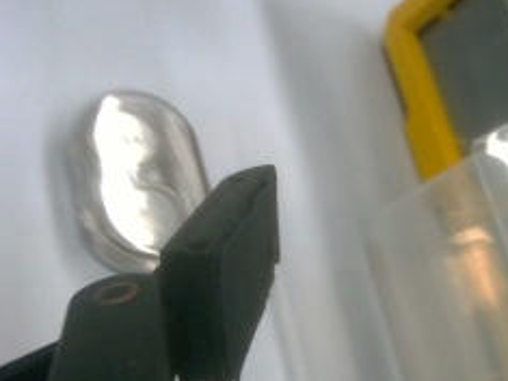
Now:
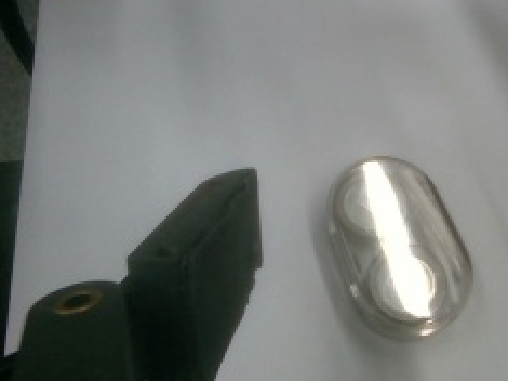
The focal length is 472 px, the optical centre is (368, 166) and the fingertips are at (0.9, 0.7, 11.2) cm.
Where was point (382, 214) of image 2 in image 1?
[134, 149]
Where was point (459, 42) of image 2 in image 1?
[245, 18]
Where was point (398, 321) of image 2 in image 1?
[130, 251]
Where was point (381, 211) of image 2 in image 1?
[134, 146]
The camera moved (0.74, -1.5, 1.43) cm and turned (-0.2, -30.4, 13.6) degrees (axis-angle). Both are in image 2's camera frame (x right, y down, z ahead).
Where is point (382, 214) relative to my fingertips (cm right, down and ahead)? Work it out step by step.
In image 1: (134, 149)
Lens distortion: small
With the camera's turn undone = (134, 149) rotated by (0.2, 30.4, -13.6) degrees = (401, 171)
Disparity in y = 171 - 214 = -43 px
Pixels from centre = 171 - 166 = 5 px
Depth = (focal length * move down - pixels from centre * move ahead) / disparity = (472 * (-1.5) - 5 * 1.43) / (-43) = (-708 - 7.15) / (-43) = -715.15 / (-43) = 16.6 cm
Right of the camera = (x - centre x) * depth / focal length = (382 - 368) * 16.6 / 472 = 0.5 cm
Down from the camera = (y - centre y) * depth / focal length = (214 - 166) * 16.6 / 472 = 1.7 cm
From the fingertips = (right, down, depth) - fingertips = (0.5, 1.7, 16.6) - (0.9, 0.7, 11.2) = (-0.4, 1.0, 5.4) cm
Between the fingers? no
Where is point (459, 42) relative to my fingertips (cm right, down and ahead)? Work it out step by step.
In image 1: (245, 18)
Lens distortion: small
With the camera's turn undone = (245, 18) rotated by (0.2, 30.4, -13.6) degrees = (467, 21)
Disparity in y = 21 - 42 = -21 px
Pixels from centre = 21 - 166 = -145 px
Depth = (focal length * move down - pixels from centre * move ahead) / disparity = (472 * (-1.5) - (-145) * 1.43) / (-21) = (-708 - (-207.35)) / (-21) = -500.65 / (-21) = 23.8 cm
Right of the camera = (x - centre x) * depth / focal length = (459 - 368) * 23.8 / 472 = 4.6 cm
Down from the camera = (y - centre y) * depth / focal length = (42 - 166) * 23.8 / 472 = -6.3 cm
From the fingertips = (right, down, depth) - fingertips = (4.6, -6.3, 23.8) - (0.9, 0.7, 11.2) = (3.7, -7.0, 12.6) cm
Between the fingers? no
